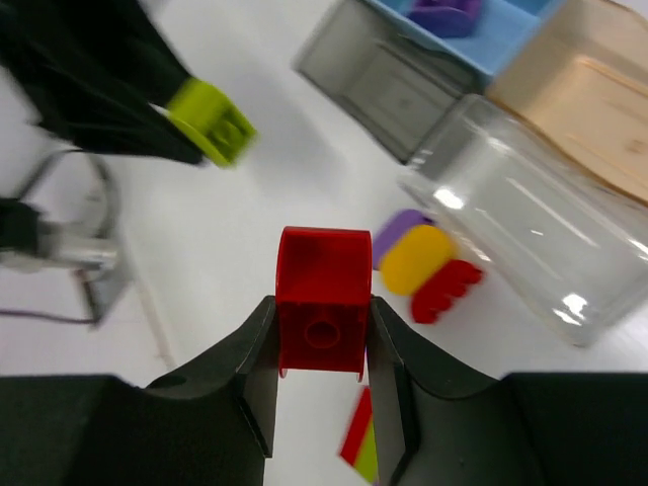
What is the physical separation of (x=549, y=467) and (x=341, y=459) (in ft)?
1.21

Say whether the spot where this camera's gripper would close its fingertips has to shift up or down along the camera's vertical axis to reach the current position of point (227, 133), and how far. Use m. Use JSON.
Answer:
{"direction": "up", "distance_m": 0.095}

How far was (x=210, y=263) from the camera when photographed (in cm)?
49.1

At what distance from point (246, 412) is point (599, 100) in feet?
1.06

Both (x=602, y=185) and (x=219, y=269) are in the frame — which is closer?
(x=602, y=185)

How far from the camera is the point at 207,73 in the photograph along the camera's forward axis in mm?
546

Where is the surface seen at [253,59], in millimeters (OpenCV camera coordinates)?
(-97, -237, 497)

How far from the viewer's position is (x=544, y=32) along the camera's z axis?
0.26 meters

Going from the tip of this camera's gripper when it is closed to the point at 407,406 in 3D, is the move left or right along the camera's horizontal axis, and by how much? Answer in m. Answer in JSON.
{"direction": "right", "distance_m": 0.017}

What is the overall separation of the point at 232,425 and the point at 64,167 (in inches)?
33.24

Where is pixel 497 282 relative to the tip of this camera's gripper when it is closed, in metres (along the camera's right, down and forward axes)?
(0.131, 0.006, 0.158)

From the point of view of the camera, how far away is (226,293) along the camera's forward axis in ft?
1.53

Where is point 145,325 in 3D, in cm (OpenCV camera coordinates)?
(-25.4, 10.6, 54.1)

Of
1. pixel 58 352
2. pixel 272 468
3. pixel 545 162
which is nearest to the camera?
pixel 545 162

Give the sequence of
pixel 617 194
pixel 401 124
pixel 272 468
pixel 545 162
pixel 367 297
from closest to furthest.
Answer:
pixel 367 297
pixel 617 194
pixel 545 162
pixel 401 124
pixel 272 468

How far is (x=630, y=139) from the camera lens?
27.1cm

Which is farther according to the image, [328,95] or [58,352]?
[58,352]

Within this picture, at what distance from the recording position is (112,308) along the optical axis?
0.59 metres

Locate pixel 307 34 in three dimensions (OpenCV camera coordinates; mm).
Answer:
(-27, -243, 452)

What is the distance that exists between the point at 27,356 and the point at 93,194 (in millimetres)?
339

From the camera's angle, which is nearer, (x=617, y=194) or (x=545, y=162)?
(x=617, y=194)

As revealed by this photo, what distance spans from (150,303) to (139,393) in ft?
1.84

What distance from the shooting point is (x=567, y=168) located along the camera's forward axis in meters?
0.29

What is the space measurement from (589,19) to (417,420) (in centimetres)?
31.4

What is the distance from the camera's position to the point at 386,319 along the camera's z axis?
11.7 centimetres

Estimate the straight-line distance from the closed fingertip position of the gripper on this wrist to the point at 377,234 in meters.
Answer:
0.19

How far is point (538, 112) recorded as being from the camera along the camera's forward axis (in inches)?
12.00
